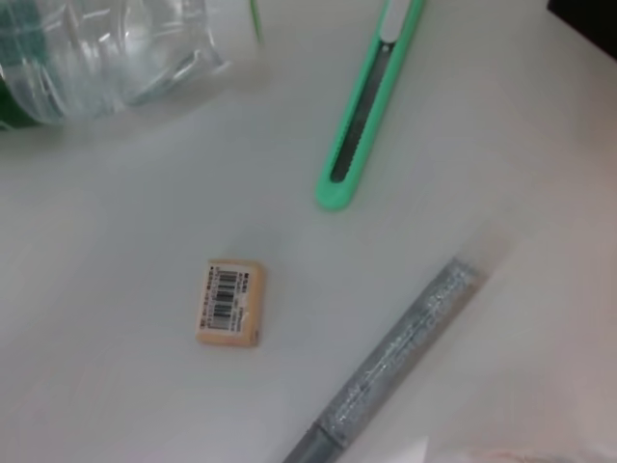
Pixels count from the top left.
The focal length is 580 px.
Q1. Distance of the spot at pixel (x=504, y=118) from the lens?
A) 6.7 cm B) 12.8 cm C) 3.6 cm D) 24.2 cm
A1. D

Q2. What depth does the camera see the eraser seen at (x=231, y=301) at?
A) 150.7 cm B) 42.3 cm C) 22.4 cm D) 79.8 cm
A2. C

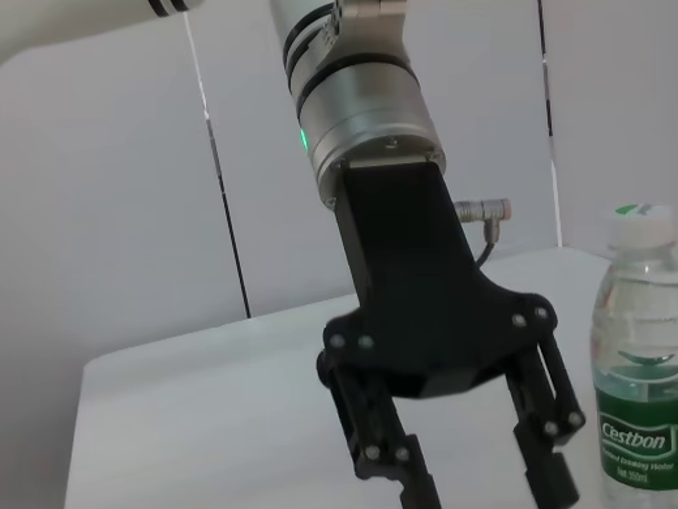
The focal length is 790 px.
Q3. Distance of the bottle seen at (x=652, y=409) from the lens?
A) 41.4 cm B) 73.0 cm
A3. A

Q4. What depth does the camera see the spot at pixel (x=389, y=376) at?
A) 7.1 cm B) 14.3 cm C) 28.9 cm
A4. C

